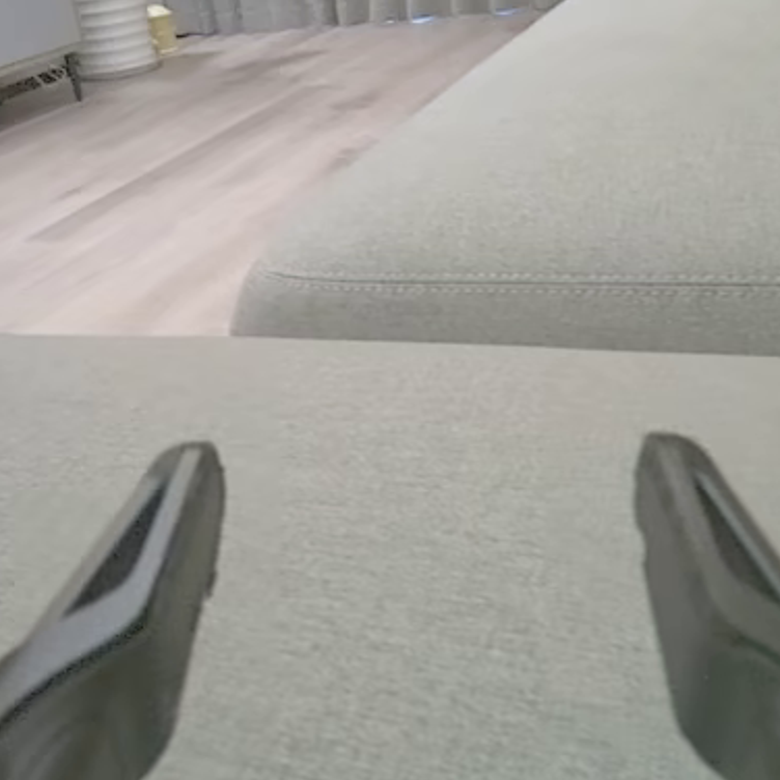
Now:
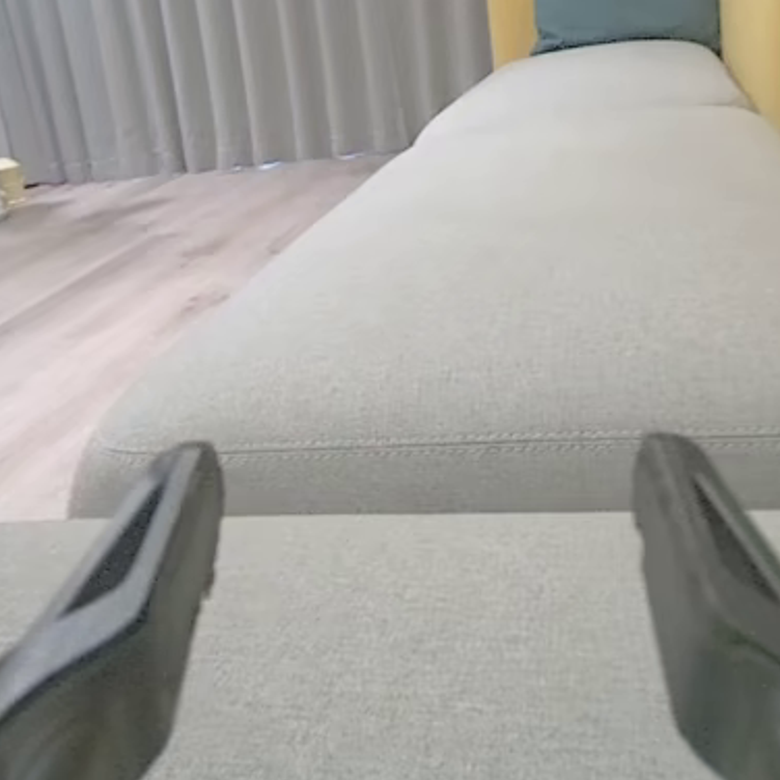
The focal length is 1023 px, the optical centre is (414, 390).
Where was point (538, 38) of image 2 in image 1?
out of view
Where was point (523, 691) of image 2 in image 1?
out of view
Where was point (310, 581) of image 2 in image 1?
[526, 408]
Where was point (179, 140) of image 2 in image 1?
out of view
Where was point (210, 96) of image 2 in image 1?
out of view
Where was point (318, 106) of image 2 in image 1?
out of view
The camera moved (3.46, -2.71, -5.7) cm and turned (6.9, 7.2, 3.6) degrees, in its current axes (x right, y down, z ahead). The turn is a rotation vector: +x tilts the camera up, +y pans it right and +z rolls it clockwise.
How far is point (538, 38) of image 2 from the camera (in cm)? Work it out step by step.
Same point in image 1: out of view, so can't triangulate
Estimated depth ≈ 261.2 cm
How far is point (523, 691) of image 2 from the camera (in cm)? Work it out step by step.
Same point in image 1: out of view, so can't triangulate
Estimated depth ≈ 29.5 cm
